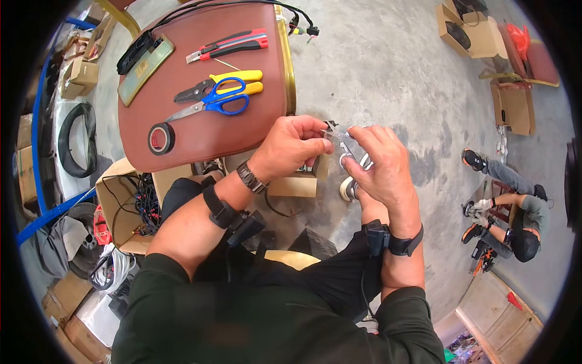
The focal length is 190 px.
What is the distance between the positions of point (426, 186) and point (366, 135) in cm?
86.3

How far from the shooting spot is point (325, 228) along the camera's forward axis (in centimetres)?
85.2

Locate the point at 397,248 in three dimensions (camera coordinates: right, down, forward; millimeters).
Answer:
(175, 108, 273)

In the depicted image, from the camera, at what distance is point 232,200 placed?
25.2 cm

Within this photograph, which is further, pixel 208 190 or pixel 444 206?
pixel 444 206

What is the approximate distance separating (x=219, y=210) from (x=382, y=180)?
0.234 metres

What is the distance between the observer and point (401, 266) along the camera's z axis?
0.272 metres

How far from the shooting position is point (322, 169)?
2.583 ft

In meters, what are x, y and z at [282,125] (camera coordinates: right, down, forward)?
(-0.018, -0.083, 0.252)

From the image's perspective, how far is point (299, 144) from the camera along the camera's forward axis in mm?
249

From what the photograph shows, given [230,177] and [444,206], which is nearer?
[230,177]

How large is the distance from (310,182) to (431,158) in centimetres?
69.6

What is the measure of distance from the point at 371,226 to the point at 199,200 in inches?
11.09

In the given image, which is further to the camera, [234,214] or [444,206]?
[444,206]

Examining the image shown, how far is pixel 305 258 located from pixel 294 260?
4.4cm

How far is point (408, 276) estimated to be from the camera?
0.267 metres

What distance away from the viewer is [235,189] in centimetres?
24.9

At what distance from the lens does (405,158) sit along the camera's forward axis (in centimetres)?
24.0

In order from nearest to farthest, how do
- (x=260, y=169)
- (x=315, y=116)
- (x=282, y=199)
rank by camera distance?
(x=260, y=169), (x=315, y=116), (x=282, y=199)

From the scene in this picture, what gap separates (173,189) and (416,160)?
99.6 centimetres

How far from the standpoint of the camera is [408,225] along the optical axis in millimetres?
255

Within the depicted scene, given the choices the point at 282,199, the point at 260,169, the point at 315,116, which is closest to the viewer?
the point at 260,169

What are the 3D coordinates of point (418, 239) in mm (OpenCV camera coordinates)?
(210, 93, 260)
